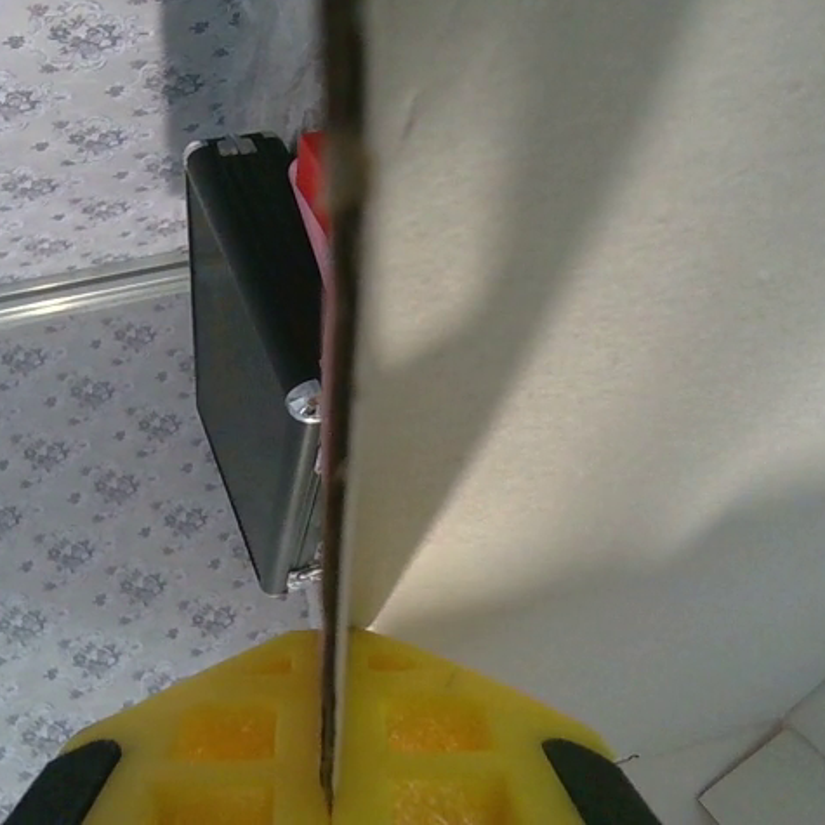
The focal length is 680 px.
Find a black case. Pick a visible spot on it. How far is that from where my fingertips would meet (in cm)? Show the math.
Where the fingertips would meet: pixel (331, 665), depth ≈ 9.3 cm
Black case: pixel (254, 268), depth ≈ 35.6 cm
Ahead = object depth - fingertip depth = 35.6 - 9.3 = 26.3 cm
Right of the fingertips ≈ -3.7 cm
Down from the fingertips ≈ -10.9 cm
Straight-line distance = sqrt(ahead^2 + right^2 + down^2) = sqrt(26.3^2 + (-3.7)^2 + (-10.9)^2) = 28.7 cm
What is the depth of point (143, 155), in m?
0.62
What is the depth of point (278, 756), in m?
0.06
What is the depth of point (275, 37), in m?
0.41
